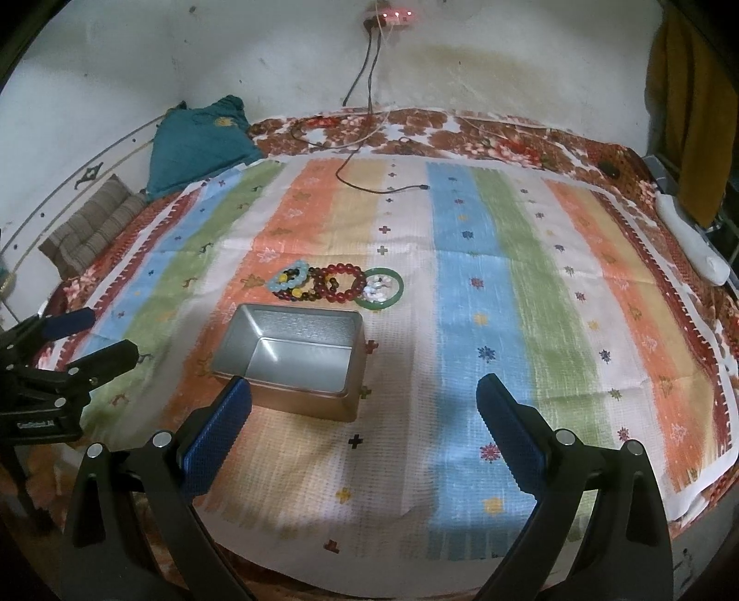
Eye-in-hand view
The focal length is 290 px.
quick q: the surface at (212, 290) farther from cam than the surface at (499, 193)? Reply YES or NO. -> NO.
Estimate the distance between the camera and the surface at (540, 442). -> 2.5in.
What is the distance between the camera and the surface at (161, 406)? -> 10.4in.
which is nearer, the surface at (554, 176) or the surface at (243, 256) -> The surface at (243, 256).
